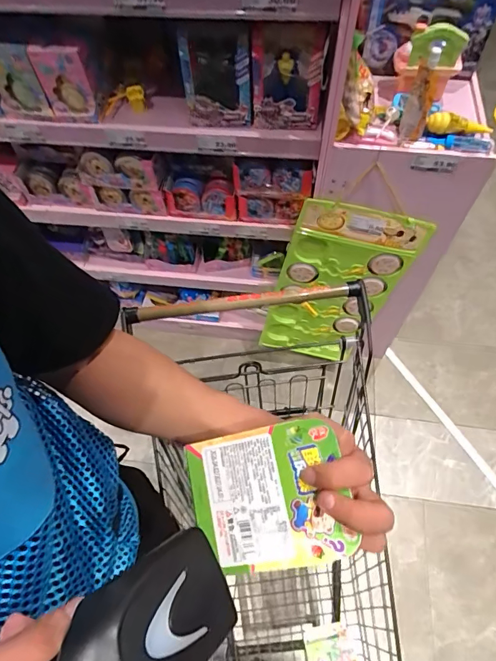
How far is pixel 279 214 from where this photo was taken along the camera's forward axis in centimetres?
112.9

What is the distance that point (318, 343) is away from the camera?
4.788 ft

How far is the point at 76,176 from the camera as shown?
1102 mm

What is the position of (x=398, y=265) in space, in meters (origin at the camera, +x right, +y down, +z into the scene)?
(0.402, -0.174, 1.105)

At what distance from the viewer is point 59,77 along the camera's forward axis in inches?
34.16

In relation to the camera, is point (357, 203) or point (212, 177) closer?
point (357, 203)

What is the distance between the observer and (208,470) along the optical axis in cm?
33.0

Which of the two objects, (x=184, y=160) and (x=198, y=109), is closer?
(x=198, y=109)

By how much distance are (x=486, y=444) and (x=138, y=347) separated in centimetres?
144.5

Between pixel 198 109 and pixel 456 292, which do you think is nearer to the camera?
pixel 198 109

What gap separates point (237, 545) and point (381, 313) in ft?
4.061

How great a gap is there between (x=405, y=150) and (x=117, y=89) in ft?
2.144

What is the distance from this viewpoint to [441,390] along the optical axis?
155.6 cm

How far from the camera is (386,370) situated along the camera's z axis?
1591 millimetres

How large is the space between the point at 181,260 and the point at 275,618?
3.380 ft

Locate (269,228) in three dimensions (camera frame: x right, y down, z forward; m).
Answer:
(0.058, -0.274, 1.117)

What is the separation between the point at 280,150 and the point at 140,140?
0.313 m

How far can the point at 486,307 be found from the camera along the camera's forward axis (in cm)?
168.4

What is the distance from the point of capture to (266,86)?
0.850 metres

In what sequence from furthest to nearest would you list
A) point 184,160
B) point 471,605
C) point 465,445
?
point 465,445 → point 471,605 → point 184,160

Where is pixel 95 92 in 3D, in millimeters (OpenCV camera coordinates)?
(-334, -523, 909)

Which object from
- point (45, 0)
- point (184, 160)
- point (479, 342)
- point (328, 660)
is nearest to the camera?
point (45, 0)

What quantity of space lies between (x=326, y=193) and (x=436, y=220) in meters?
0.297
